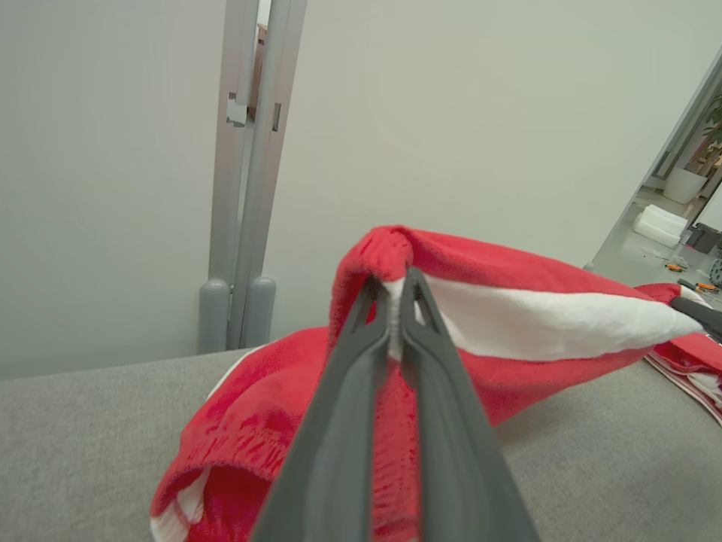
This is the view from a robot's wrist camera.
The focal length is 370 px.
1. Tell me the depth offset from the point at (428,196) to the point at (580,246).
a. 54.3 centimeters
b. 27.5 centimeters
b
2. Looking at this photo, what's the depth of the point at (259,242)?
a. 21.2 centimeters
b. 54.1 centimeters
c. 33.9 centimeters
b
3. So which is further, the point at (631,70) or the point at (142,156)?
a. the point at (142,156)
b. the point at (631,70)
b
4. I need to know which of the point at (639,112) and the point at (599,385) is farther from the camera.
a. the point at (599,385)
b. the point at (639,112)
b
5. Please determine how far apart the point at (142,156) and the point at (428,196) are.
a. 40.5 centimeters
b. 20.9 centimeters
a
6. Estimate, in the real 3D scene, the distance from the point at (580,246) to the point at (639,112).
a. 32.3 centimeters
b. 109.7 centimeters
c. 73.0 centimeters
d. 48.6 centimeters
a
